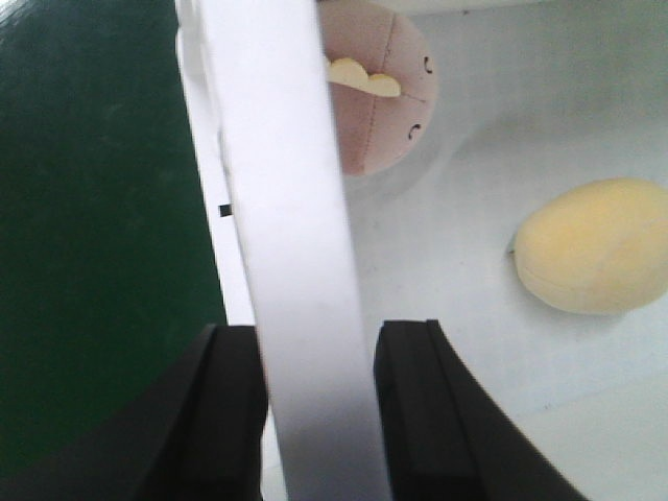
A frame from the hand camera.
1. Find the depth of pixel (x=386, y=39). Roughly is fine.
224 mm
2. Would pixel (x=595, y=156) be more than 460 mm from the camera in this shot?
no
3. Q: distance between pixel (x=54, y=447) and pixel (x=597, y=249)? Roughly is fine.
315 mm
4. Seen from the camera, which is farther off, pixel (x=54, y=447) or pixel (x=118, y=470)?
pixel (x=54, y=447)
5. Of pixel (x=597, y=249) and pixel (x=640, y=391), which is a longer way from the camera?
pixel (x=640, y=391)
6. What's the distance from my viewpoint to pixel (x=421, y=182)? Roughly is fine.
302 mm
